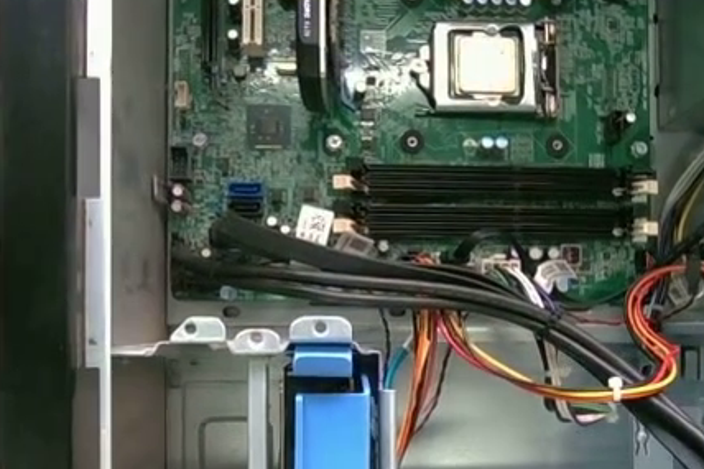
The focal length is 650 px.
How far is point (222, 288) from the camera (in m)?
0.311
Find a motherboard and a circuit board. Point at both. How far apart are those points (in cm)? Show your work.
Motherboard: at (393, 88), depth ≈ 32.8 cm
Circuit board: at (242, 127), depth ≈ 32.3 cm
Offset across the image ≈ 7.8 cm
Depth offset = 32.8 - 32.3 = 0.5 cm
Distance = √(offset across the image² + depth offset²) = √(7.8² + 0.5²) = 7.8 cm
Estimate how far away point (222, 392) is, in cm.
33.5
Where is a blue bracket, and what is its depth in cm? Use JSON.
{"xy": [334, 420], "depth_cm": 18.4}
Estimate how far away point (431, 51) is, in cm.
32.6
